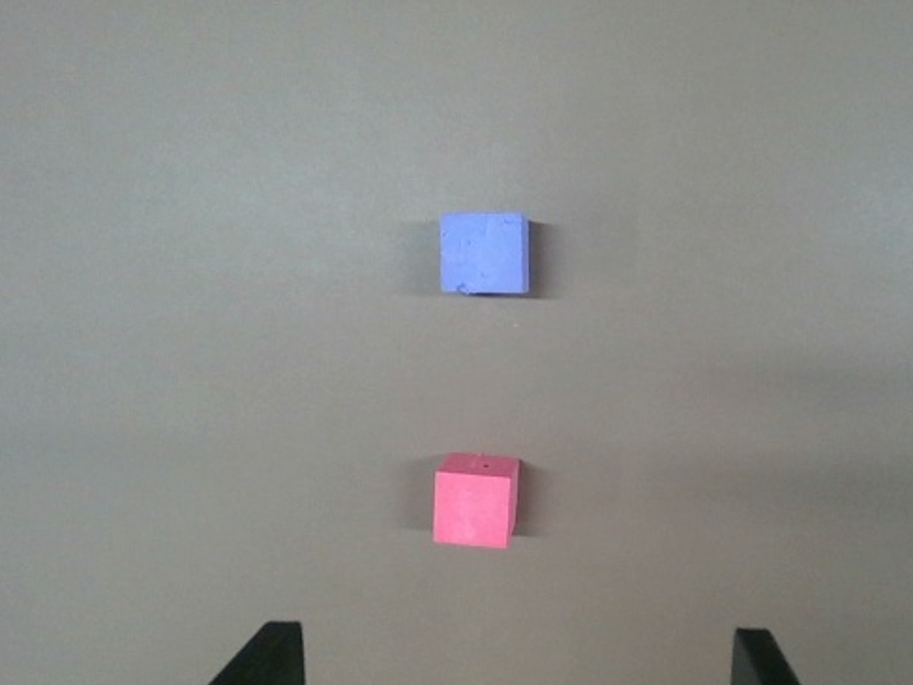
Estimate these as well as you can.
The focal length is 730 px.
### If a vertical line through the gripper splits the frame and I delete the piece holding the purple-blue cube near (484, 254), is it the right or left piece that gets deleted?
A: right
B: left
B: left

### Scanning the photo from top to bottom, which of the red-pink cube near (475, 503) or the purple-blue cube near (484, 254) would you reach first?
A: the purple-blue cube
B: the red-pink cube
A: the purple-blue cube

